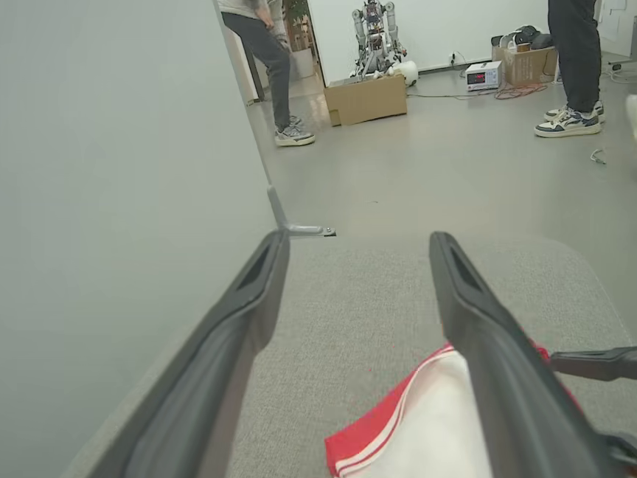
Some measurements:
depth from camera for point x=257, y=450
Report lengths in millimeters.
290 millimeters
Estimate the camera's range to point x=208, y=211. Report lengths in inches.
35.7 inches
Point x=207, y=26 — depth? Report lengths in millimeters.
871 millimeters
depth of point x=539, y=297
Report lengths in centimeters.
38.9 centimeters
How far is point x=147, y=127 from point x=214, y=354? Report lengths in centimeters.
77.3 centimeters
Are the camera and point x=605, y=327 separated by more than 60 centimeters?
no
